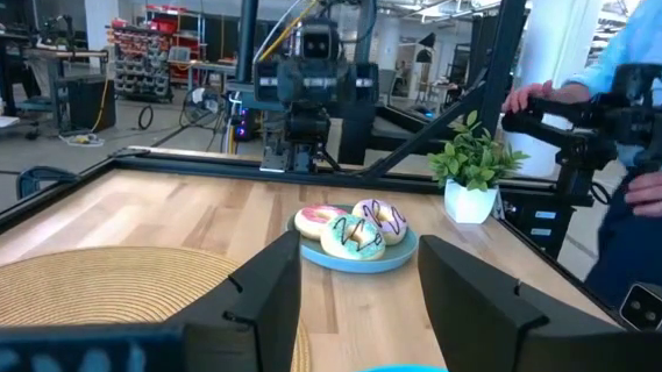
Prompt: So how far away from us is the spot at x=394, y=299 in this picture?
Response: 39.6 centimeters

Prompt: Ranking the spot at x=232, y=236 and the spot at x=120, y=59 by distance from the camera, which comes out farther?
Response: The spot at x=120, y=59

Prompt: Of the spot at x=119, y=51 and the spot at x=329, y=312, which sits deeper in the scene?
Response: The spot at x=119, y=51

